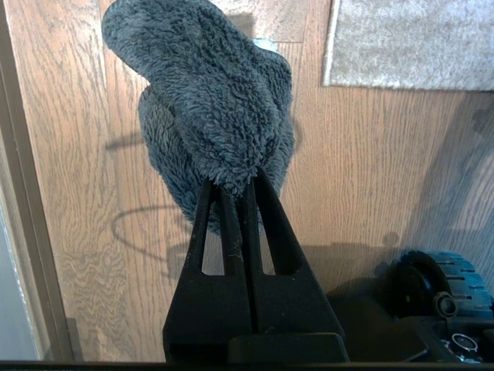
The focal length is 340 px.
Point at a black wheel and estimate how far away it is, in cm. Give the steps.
Position in the image: (435, 277)
Edge pixels: (391, 284), (484, 284)
Span in the image = 484 - 391 = 93 px
Actual span ~ 12.7 cm
Depth = focal length * actual span / span in the image = 340 * 12.7 / 93 = 46.4 cm
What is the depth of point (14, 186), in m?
0.438
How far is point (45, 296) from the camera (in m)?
0.532
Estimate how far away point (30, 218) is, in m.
0.482
